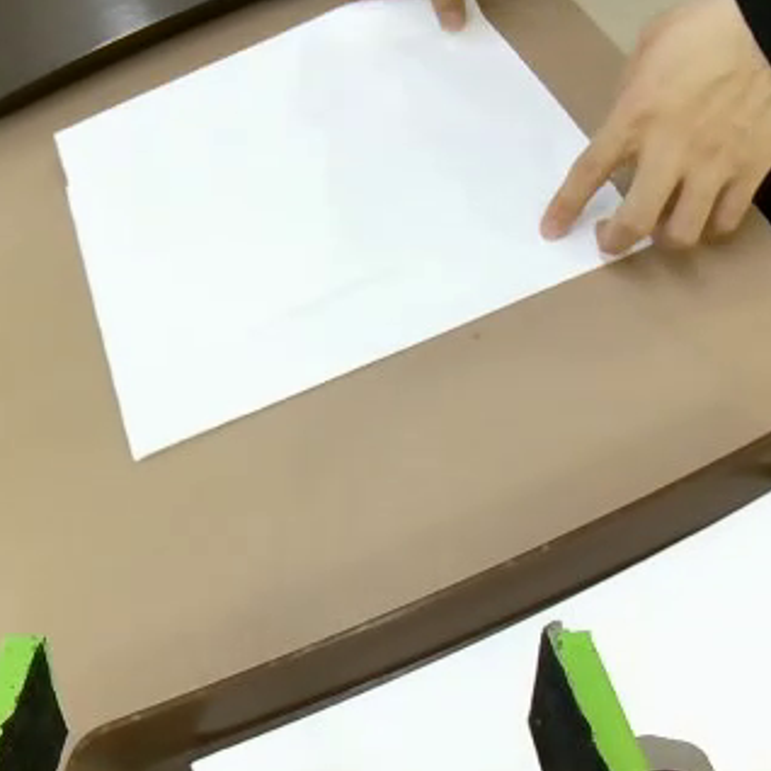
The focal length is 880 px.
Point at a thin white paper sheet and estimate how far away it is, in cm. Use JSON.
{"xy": [321, 202], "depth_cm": 50.1}
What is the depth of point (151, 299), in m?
0.498
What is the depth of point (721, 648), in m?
0.337
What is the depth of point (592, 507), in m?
0.383
